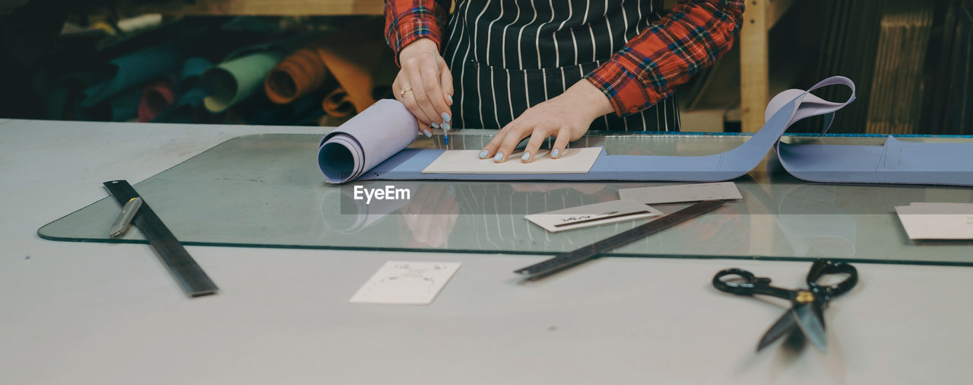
range the long metal ruler @ column 615, row 241 to the roll of lavender material @ column 366, row 141: 1.6 ft
the small printed card @ column 593, row 214 long side: 0.6 ft
the small printed card @ column 593, row 214 depth value: 4.3 ft
distance camera to the black handled scissors @ column 798, row 298: 3.3 ft
